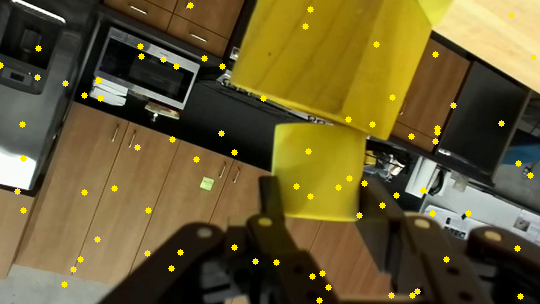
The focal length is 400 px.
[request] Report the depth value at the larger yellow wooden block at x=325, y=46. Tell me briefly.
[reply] Around 0.14 meters.
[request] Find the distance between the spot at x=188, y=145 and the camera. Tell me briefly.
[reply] Depth: 2.65 meters.
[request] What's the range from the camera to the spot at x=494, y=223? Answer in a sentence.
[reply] That's 3.47 meters.
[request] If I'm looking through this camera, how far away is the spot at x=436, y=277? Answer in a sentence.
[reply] It's about 0.09 meters away.
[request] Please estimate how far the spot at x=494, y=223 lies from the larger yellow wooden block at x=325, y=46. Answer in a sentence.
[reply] It comes to 3.88 meters.
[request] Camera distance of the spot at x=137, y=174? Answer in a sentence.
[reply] The depth is 2.54 meters.
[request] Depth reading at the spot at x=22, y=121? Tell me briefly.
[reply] Maybe 1.91 meters.
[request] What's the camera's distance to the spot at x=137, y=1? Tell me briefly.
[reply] About 2.09 meters from the camera.
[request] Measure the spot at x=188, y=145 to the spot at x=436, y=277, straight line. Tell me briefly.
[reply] Straight line: 2.62 meters.
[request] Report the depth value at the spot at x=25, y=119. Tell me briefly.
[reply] Maybe 1.92 meters.
